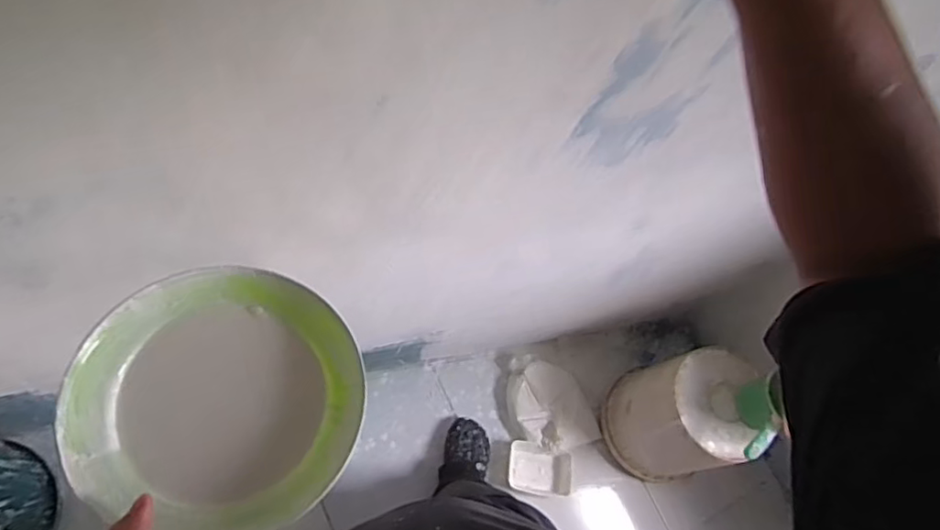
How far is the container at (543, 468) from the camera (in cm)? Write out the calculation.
Endpoints: (508, 468), (572, 468)
True size ≈ 17.5 cm
Size in the image = 572 − 508 = 64 px
Focal length ≈ 600 px
Depth = focal length × true size ÷ size in the image = 600 × 17.5 ÷ 64 = 164.1 cm
